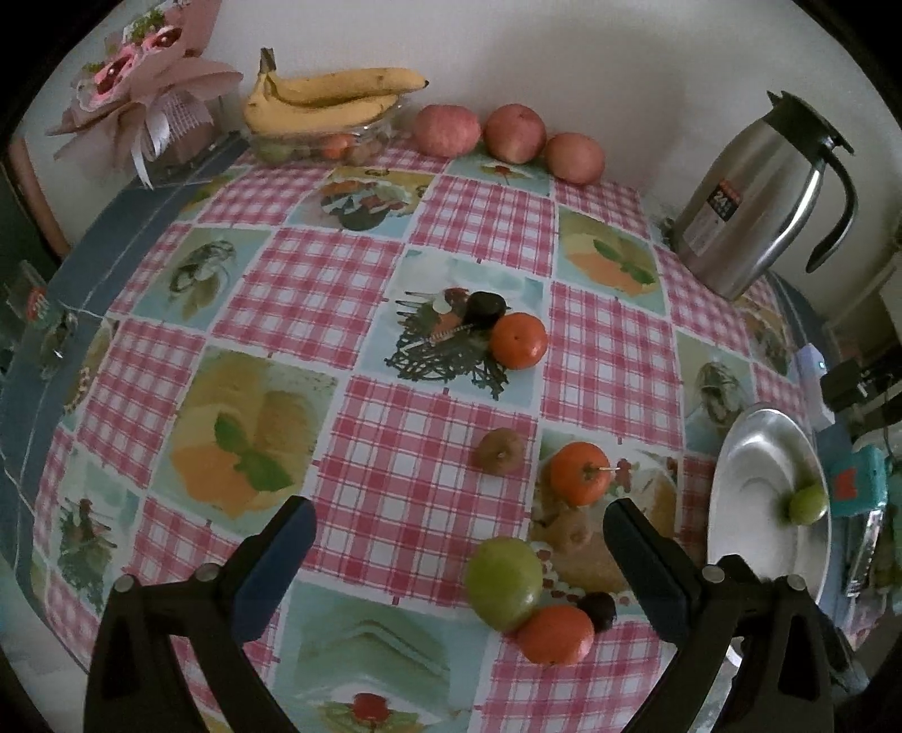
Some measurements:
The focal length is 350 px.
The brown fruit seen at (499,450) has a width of 2.6 centimetres.
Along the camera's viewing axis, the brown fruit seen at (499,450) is 18.3 centimetres out.
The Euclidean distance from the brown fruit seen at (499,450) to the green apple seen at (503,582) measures 7.0 centimetres.
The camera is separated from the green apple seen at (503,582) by 14.8 centimetres.
